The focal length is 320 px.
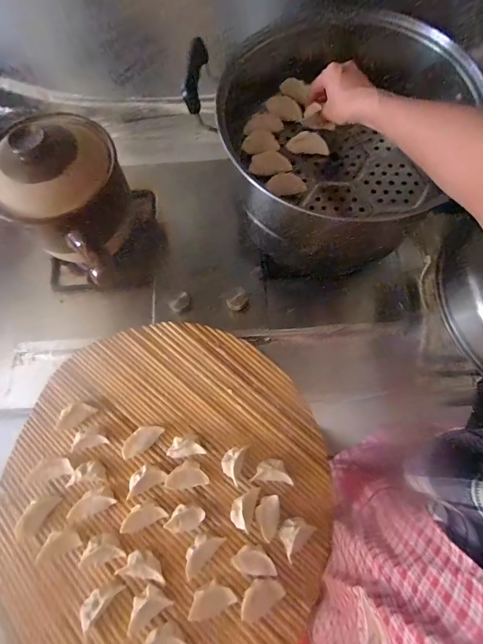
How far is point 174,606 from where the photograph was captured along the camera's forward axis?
440 millimetres

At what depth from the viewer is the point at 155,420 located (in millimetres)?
535

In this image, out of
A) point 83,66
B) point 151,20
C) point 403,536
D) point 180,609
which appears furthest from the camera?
point 83,66

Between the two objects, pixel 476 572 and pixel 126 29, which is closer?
pixel 476 572

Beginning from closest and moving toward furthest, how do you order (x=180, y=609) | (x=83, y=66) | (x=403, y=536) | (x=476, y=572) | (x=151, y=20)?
(x=476, y=572) < (x=403, y=536) < (x=180, y=609) < (x=151, y=20) < (x=83, y=66)

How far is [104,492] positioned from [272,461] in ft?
0.840

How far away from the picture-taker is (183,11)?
19.13 inches

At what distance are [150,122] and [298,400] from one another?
25.23 inches

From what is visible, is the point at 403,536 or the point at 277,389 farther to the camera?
the point at 277,389

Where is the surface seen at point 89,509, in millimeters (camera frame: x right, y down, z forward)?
(-226, 277, 479)

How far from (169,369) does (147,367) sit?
0.039 metres

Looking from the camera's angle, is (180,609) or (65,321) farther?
(65,321)

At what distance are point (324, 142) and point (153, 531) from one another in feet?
2.085

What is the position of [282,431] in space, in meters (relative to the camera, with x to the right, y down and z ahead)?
(0.066, 0.177, 0.523)

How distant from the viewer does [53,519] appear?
0.489m

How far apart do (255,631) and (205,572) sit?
0.091 metres

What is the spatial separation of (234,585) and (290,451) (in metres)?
0.189

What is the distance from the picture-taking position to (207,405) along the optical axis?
1.757 feet

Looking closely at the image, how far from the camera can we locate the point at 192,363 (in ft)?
1.816

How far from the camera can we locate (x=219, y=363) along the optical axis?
55.1cm

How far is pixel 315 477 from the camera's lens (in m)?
0.501

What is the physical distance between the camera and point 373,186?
19.51 inches

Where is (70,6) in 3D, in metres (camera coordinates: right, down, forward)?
(-0.269, -0.496, 0.510)
